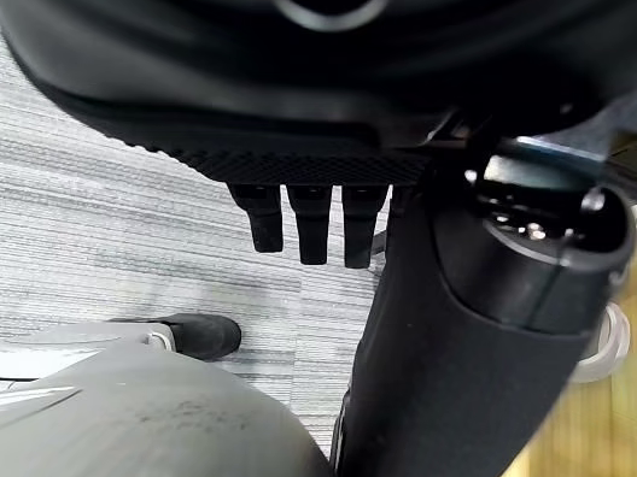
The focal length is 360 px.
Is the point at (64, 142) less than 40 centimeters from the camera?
No

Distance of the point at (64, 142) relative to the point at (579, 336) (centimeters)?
64.4 centimeters

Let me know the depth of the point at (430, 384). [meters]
0.063 meters

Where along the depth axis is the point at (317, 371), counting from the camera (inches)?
23.2 inches

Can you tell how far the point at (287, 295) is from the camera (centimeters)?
58.8 centimeters

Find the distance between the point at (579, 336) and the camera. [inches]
2.1 inches

